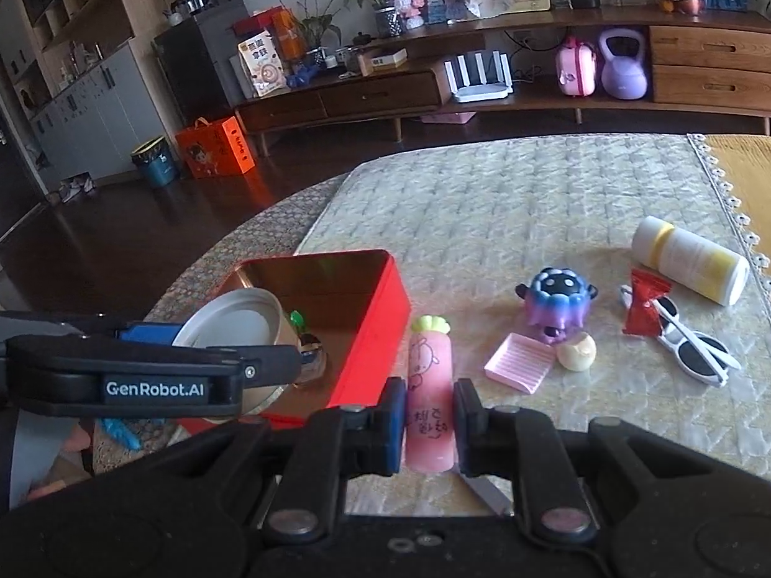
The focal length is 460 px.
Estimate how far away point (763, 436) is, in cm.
24.4
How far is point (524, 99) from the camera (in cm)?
168.8
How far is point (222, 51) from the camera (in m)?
2.022
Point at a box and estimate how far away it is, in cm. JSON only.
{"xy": [214, 149], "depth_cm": 221.2}
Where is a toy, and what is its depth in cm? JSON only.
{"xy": [556, 297], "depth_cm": 33.9}
